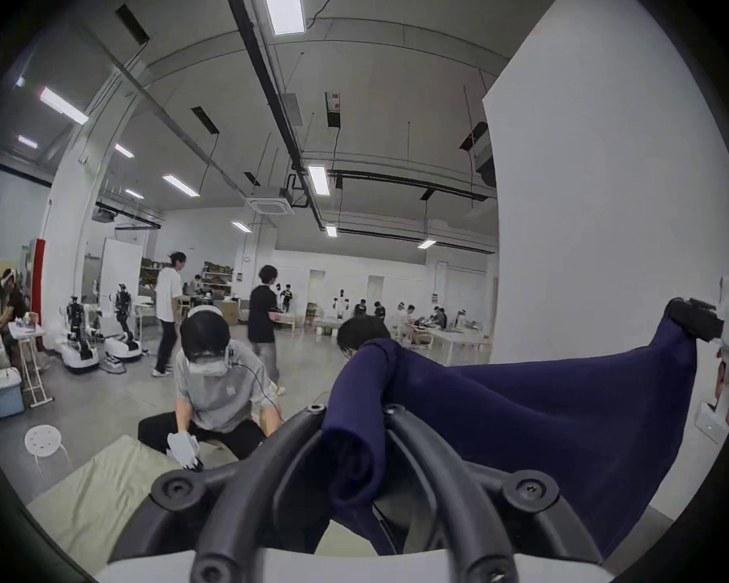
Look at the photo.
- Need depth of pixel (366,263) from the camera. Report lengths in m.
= 8.71
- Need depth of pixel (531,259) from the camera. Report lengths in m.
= 1.01
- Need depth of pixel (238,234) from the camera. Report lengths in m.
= 8.18
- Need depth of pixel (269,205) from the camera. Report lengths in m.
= 5.06
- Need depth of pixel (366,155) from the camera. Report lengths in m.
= 5.78
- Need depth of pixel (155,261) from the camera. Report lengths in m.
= 7.47
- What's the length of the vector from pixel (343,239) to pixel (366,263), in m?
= 1.25
